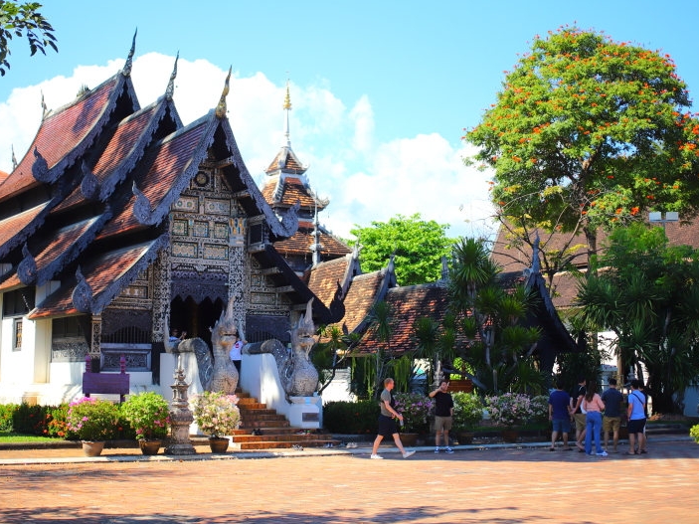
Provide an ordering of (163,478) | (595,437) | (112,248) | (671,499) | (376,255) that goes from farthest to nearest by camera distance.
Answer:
(376,255)
(112,248)
(595,437)
(163,478)
(671,499)

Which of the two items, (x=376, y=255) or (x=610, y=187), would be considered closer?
(x=610, y=187)

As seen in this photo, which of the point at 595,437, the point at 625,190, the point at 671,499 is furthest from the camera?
the point at 625,190

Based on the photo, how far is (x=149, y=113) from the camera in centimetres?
2545

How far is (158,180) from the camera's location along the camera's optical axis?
76.8 ft

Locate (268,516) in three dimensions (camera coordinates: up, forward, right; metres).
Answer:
(-2.72, 10.14, -0.86)

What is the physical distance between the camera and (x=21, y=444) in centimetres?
1832

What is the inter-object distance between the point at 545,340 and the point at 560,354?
1.03 meters

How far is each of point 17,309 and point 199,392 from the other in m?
6.61

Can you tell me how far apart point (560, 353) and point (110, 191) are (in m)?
13.4

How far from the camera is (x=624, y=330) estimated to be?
1080 inches

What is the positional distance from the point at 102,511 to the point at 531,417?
15.3 meters

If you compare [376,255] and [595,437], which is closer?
[595,437]

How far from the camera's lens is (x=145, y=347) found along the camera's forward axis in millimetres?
22484

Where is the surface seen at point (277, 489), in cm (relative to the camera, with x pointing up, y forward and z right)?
(-304, 1268, -96)

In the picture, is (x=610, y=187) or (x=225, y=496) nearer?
(x=225, y=496)

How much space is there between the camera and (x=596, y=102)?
3192cm

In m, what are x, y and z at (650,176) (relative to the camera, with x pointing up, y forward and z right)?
(2.92, 31.81, 10.29)

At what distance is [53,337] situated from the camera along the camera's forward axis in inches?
922

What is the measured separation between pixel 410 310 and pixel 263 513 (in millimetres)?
18003

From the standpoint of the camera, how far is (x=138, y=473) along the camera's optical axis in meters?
14.7

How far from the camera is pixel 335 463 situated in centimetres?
1671

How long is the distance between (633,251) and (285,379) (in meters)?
12.9
